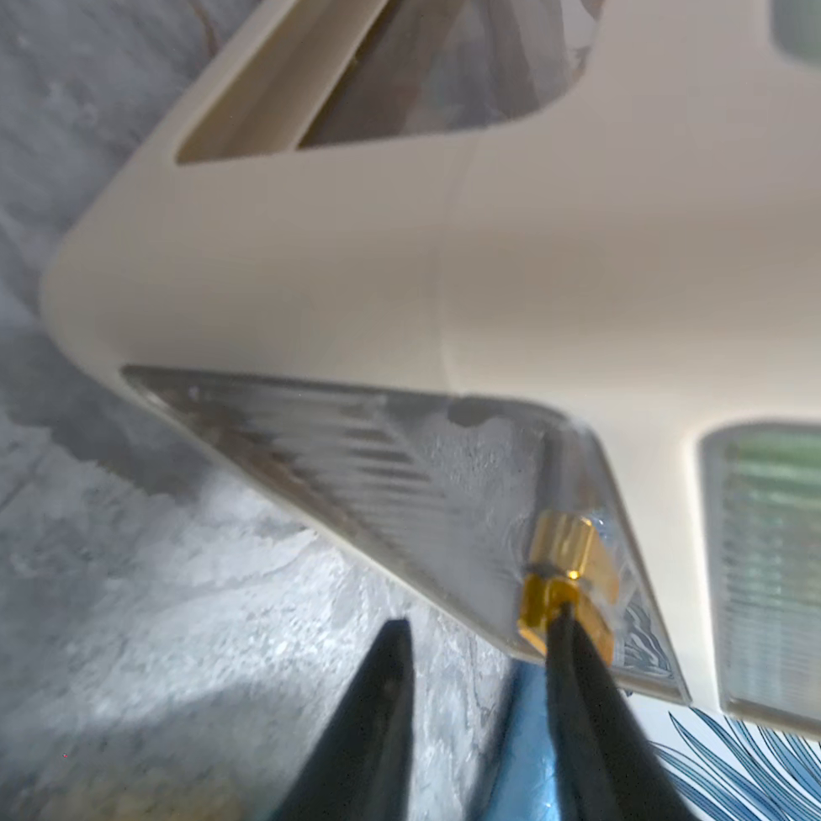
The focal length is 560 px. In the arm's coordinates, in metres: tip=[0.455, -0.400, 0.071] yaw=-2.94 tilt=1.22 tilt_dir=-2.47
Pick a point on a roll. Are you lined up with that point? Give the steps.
Roll: pixel (521, 772)
Going straight down, the gripper lands at: (245, 595)
Gap right in the picture ≈ 0.126 m
Gap up in the picture ≈ -0.120 m
Picture right, in the arm's axes = (cos(yaw), sin(yaw)) = (cos(-2.94), sin(-2.94)) = (-0.980, -0.200)
Picture up, in the arm's axes = (-sin(yaw), cos(yaw)) = (0.200, -0.980)
Move = gap right * picture right + gap up * picture up = 0.126 * (-0.980, -0.200) + (-0.120) * (0.200, -0.980) = (-0.147, 0.092) m
Target = tip + move = (0.455, -0.400) + (-0.147, 0.092) = (0.308, -0.308) m
Distance to move = sqrt((-0.147)^2 + 0.092^2) = 0.173 m
Lined up (within 0.02 m)? 0.173 >= 0.02, so no
